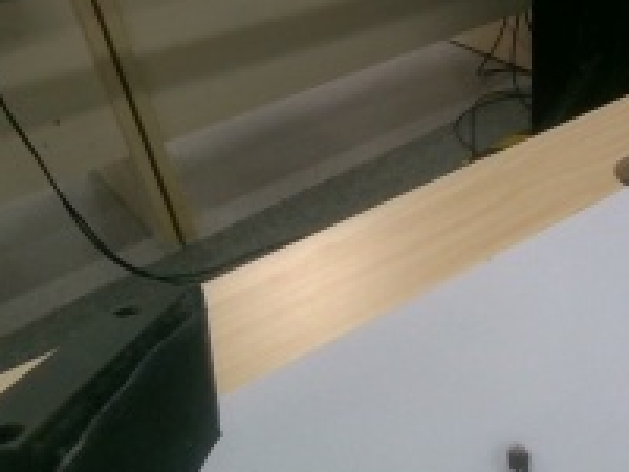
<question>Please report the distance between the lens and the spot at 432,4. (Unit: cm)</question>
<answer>Roughly 158.4 centimeters</answer>
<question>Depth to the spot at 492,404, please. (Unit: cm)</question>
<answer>Roughly 25.2 centimeters</answer>
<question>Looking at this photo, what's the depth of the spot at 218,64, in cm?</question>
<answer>Roughly 140.9 centimeters</answer>
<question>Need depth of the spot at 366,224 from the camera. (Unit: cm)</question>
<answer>Roughly 39.9 centimeters</answer>
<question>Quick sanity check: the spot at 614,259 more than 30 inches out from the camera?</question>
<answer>No</answer>
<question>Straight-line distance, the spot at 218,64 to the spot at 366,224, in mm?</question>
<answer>Roughly 1081 millimeters</answer>
